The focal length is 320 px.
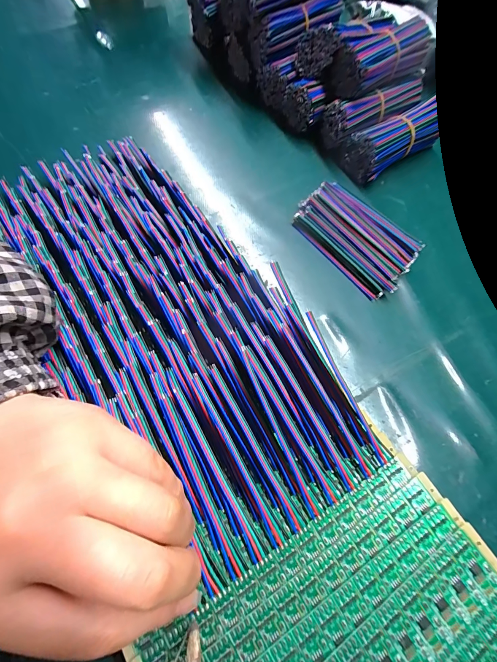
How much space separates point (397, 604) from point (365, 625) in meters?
0.018

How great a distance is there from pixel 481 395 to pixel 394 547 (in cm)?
14.2

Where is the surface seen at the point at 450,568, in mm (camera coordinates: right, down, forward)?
(97, 114, 154)

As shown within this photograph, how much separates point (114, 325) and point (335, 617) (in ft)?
0.629

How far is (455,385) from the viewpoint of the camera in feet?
0.790

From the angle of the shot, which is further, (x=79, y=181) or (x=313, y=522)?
(x=79, y=181)

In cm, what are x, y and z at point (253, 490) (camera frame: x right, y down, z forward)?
(0.3, 8.7, 17.6)

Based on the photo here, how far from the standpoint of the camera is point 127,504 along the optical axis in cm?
11.4

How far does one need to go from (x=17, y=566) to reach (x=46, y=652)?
3.3 cm

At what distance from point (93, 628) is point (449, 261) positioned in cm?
32.9

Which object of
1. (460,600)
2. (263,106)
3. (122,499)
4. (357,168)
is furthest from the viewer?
(263,106)

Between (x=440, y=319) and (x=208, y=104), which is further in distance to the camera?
(x=208, y=104)

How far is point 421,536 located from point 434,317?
164 millimetres

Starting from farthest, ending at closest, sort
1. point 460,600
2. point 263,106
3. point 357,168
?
point 263,106
point 357,168
point 460,600

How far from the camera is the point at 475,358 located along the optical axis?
25.0cm

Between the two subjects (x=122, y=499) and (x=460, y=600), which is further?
(x=460, y=600)

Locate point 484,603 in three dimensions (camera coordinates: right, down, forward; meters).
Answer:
(0.111, 0.129, 0.151)

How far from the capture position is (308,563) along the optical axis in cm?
15.8

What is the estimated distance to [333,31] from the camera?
26.9 cm

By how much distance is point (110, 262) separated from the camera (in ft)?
0.722

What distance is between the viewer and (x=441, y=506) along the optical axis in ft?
0.548

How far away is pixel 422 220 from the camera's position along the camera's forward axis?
0.297m

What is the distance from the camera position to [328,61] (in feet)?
0.926
